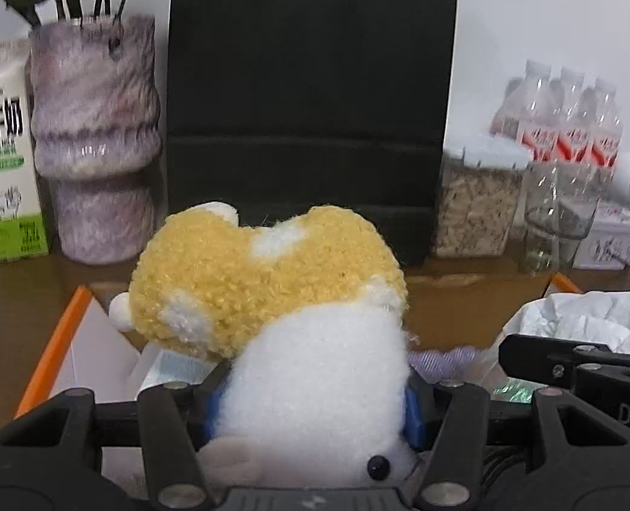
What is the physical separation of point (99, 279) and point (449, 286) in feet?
1.035

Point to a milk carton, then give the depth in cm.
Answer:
[5,152], 36.9 cm

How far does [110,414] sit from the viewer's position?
3.62 inches

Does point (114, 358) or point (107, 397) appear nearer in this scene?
point (107, 397)

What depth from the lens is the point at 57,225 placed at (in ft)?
1.386

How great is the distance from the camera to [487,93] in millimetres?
501

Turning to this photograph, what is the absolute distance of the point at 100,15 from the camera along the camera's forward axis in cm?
31.3

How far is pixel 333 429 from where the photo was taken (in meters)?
0.100

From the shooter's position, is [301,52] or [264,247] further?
[301,52]

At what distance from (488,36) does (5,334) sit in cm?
59.1

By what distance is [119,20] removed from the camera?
319 mm

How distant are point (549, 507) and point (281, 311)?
9.1 cm

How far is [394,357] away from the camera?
0.120m

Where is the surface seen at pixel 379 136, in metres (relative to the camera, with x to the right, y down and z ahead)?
(0.058, -0.108, 0.396)

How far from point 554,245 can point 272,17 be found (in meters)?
0.369

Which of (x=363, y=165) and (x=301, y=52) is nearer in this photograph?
(x=301, y=52)

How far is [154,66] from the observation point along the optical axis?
15.89 inches

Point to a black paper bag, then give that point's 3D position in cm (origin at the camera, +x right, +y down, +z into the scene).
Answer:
[313, 92], at (-0.1, -14.3, 37.6)

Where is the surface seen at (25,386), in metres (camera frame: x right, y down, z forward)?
(-0.206, 0.093, 0.263)

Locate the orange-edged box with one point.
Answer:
(57,333)
